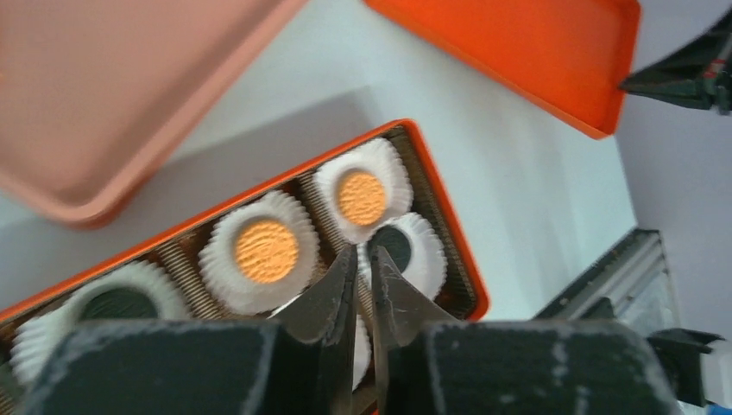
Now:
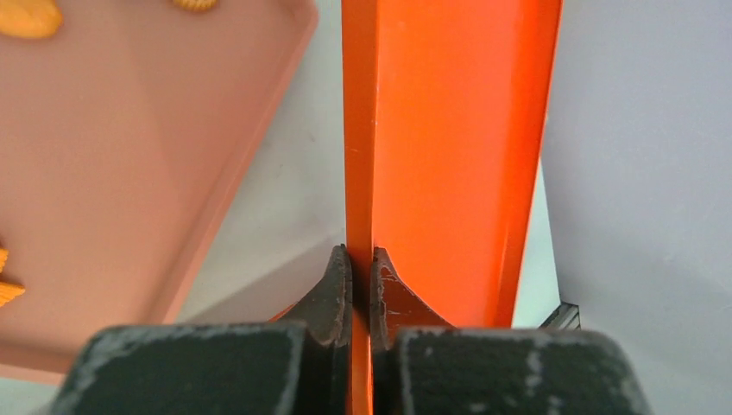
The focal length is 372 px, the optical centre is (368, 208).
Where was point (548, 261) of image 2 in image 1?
[615, 171]
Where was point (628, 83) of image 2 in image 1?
out of view
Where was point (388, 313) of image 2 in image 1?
on the gripper
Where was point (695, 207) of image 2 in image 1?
out of view
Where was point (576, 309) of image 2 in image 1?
[656, 234]
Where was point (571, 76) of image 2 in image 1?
out of view
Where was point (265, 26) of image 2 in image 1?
out of view
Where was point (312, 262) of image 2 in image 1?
[332, 115]
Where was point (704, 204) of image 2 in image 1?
out of view
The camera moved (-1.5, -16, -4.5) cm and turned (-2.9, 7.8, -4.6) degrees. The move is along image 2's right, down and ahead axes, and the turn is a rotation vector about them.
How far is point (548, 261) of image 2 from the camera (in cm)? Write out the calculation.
Match in image 1: (615, 171)
Lens distortion: small
Without the rotation = (615, 171) rotated by (2.9, -7.8, 4.6) degrees = (551, 172)
Shift in y = 172 − 261 = -89 px
Pixels from centre = 172 − 208 = -36 px
Depth = (focal length × move down − pixels from centre × move ahead) / shift = (372 × (-16) − (-36) × (-4.5)) / (-89) = (-5952 − 162) / (-89) = -6114 / (-89) = 68.7 cm
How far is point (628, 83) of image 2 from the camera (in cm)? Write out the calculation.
Match in image 1: out of view, so can't triangulate
Depth by eye ≈ 57.7 cm
